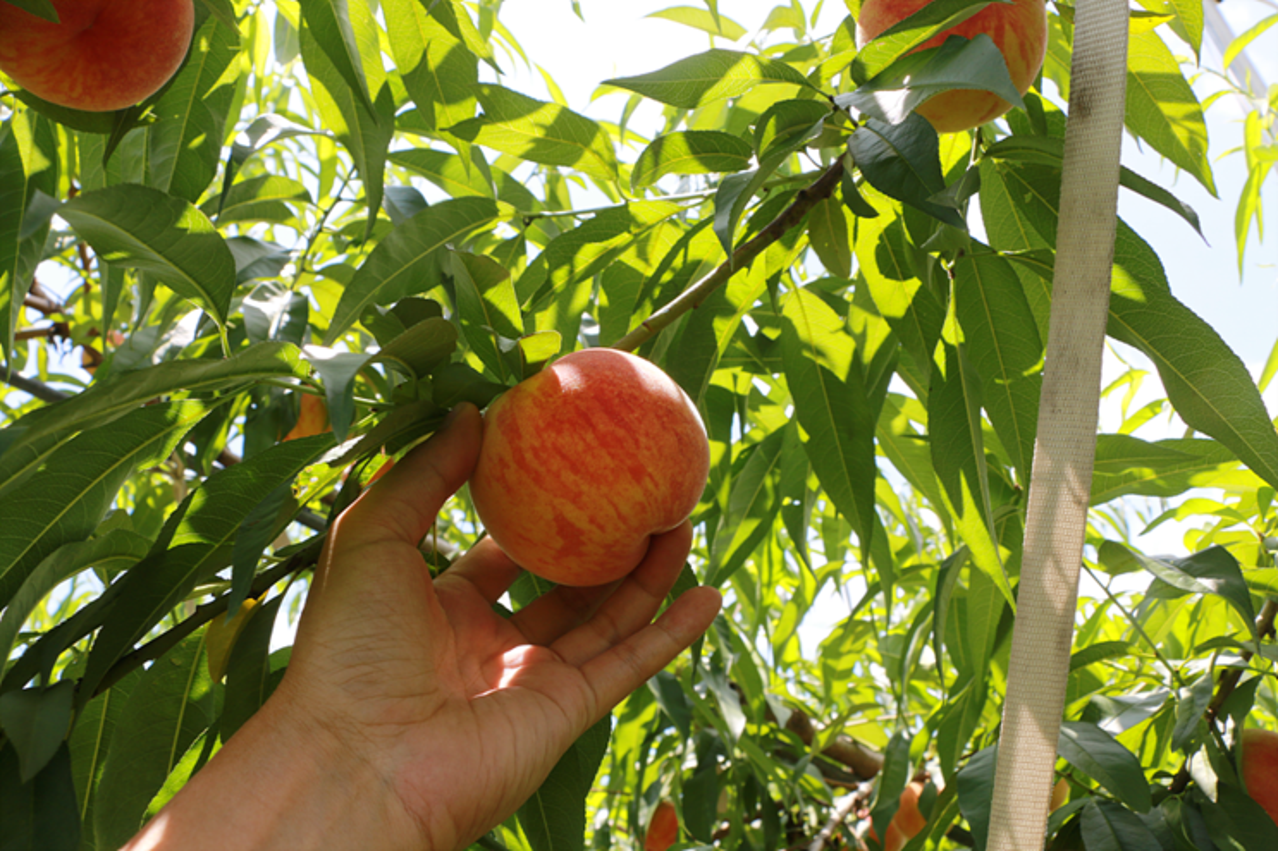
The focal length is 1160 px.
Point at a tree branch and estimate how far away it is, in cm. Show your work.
Location: (735, 260)
Edges: (621, 349), (841, 172)
Apparent size = √((841 - 621)² + (349 - 172)²) = 282 px
Physical size ≈ 10.2 cm
Distance from the camera = focal length · physical size / apparent size = 1160 · 10.2 / 282 = 42.0 cm
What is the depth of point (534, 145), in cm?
44.6
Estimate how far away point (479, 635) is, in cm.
45.4
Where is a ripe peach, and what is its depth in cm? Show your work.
Location: (589, 466)
Edges: (501, 547), (676, 384)
Apparent size = √((676 - 501)² + (547 - 384)²) = 239 px
Physical size ≈ 8.0 cm
Distance from the camera = focal length · physical size / apparent size = 1160 · 8.0 / 239 = 38.8 cm
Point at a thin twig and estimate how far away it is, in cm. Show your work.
Location: (207, 616)
Edges: (93, 691), (322, 544)
Apparent size = √((322 - 93)² + (691 - 544)²) = 272 px
Physical size ≈ 9.3 cm
Distance from the camera = focal length · physical size / apparent size = 1160 · 9.3 / 272 = 39.7 cm
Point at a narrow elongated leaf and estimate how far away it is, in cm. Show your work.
Location: (193, 549)
Edges: (79, 697), (317, 435)
Apparent size = √((317 - 79)² + (697 - 435)²) = 354 px
Physical size ≈ 11.7 cm
Distance from the camera = focal length · physical size / apparent size = 1160 · 11.7 / 354 = 38.3 cm
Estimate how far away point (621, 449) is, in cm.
38.3
